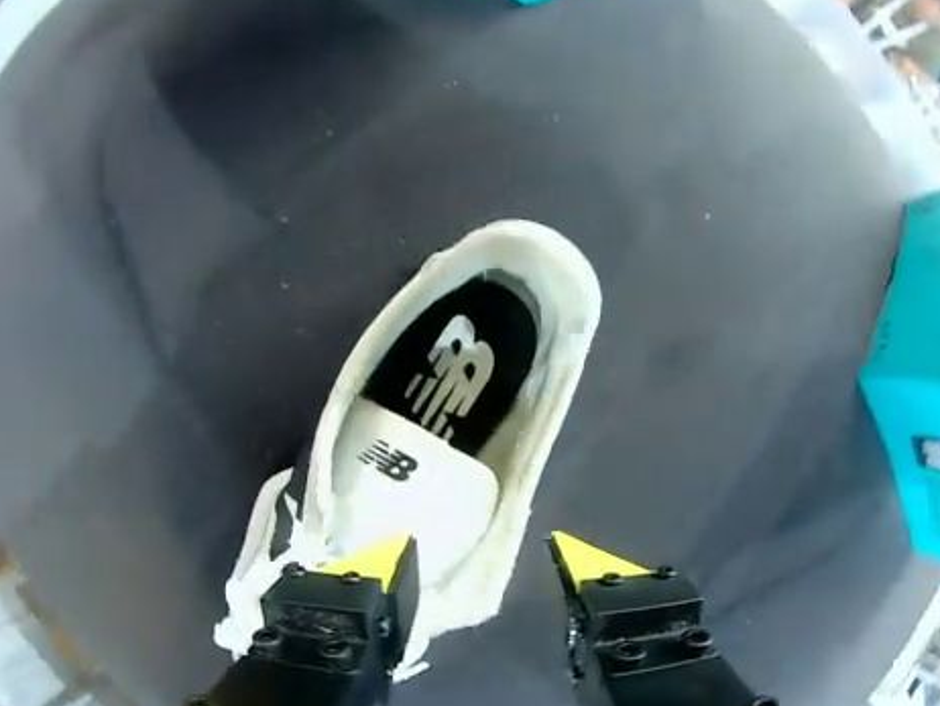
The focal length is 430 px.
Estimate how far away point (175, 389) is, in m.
0.208
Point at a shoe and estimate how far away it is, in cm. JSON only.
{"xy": [456, 387], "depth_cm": 18.9}
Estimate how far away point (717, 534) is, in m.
0.260
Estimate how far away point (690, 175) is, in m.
0.248
